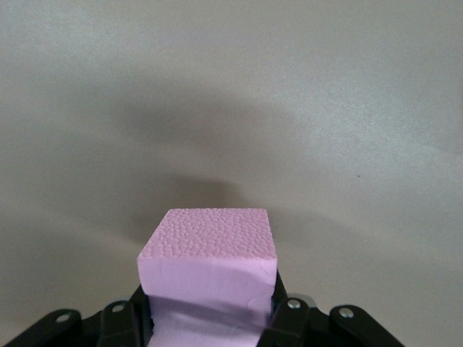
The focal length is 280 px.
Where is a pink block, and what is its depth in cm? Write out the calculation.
Pixel: (206, 262)
Edges: (139, 277), (275, 277)
Apparent size = 275 - 139 = 136 px
Actual size ≈ 5.8 cm
Depth = focal length · actual size / apparent size = 280 · 5.8 / 136 = 11.9 cm
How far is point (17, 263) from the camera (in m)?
0.269
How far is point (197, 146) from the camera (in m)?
0.227
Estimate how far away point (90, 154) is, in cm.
23.8
